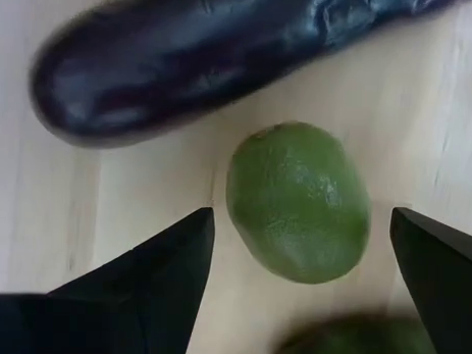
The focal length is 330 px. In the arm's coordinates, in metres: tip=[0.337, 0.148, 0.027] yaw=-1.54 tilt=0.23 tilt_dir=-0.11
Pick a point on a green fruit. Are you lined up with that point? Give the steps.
Green fruit: at (299, 203)
Where the gripper would land: (312, 225)
Gap right in the image: about -0.005 m
Gap up in the image: about 0.009 m
Image right, in the arm's axes = (cos(yaw), sin(yaw)) = (cos(-1.54), sin(-1.54)) = (0.031, -1.000)
Image up, in the arm's axes = (-sin(yaw), cos(yaw)) = (1.000, 0.031)
Move = gap right * image right + gap up * image up = -0.005 * (0.031, -1.000) + 0.009 * (1.000, 0.031) = (0.009, 0.005) m
Target = tip + move = (0.337, 0.148) + (0.009, 0.005) = (0.346, 0.153) m
Distance to move = sqrt(0.009^2 + 0.005^2) = 0.010 m
Lined up (within 0.02 m)? 0.010 < 0.02, so yes
